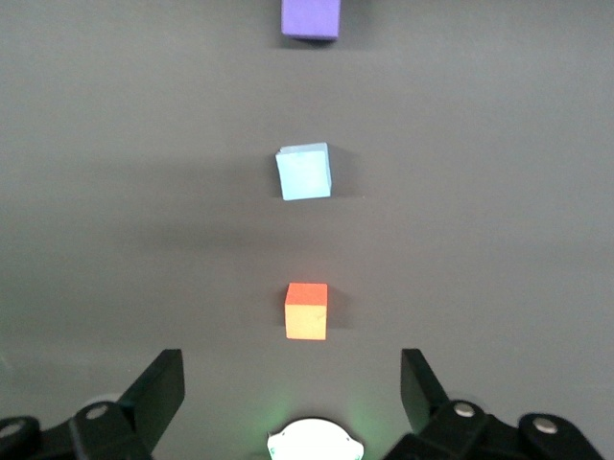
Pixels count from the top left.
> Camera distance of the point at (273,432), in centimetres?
It's roughly 74.3 centimetres from the lens.
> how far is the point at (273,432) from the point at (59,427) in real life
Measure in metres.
About 0.725 metres apart.
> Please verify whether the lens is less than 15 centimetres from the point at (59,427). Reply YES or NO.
YES
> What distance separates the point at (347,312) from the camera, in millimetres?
Approximately 618 millimetres.
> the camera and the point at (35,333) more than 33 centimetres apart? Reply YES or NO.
YES
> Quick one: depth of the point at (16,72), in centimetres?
50.2 centimetres from the camera.
